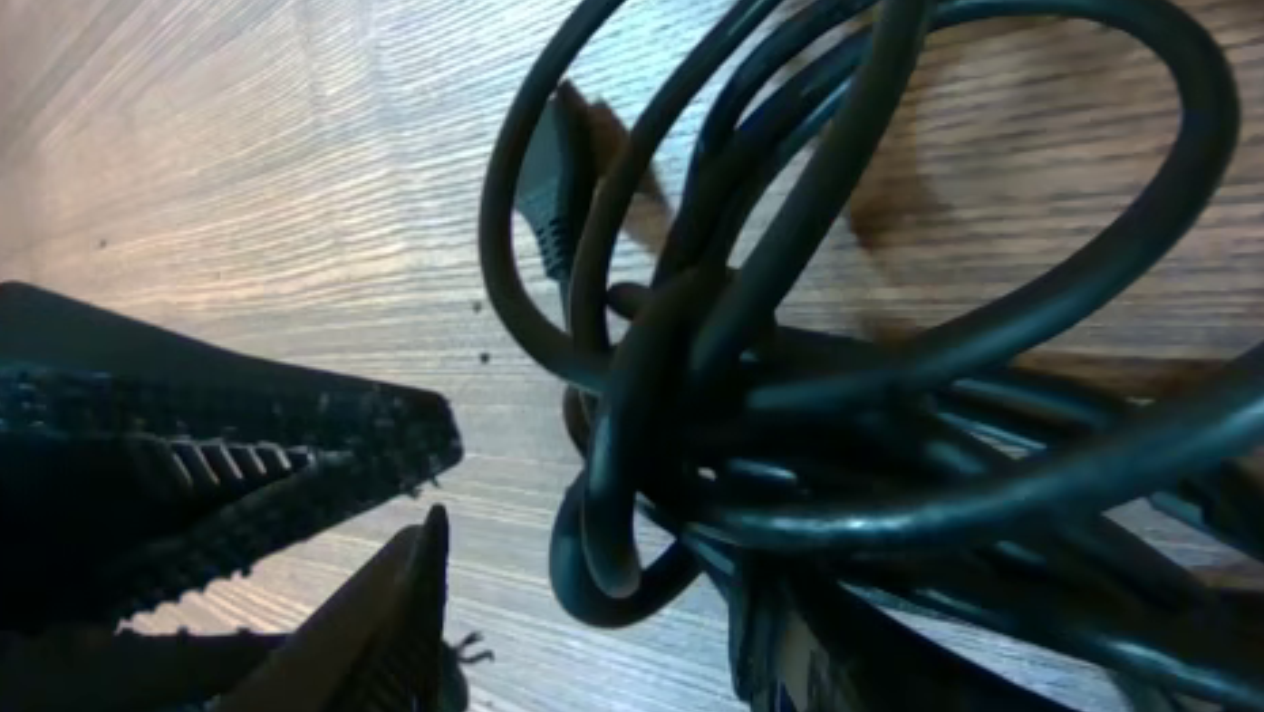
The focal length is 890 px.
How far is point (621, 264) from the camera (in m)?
0.205
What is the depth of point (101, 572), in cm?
15.3
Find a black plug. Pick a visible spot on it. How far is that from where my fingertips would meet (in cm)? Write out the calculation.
Where the fingertips would meet: pixel (601, 571), depth ≈ 9.5 cm
Black plug: pixel (553, 186), depth ≈ 19.4 cm
Forward = object depth − fingertip depth = 19.4 − 9.5 = 9.9 cm
Right of the fingertips ≈ -1.1 cm
Down from the fingertips ≈ -4.8 cm
Distance = √(forward² + right² + down²) = √(9.9² + (-1.1)² + (-4.8)²) = 11.1 cm
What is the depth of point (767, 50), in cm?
15.4
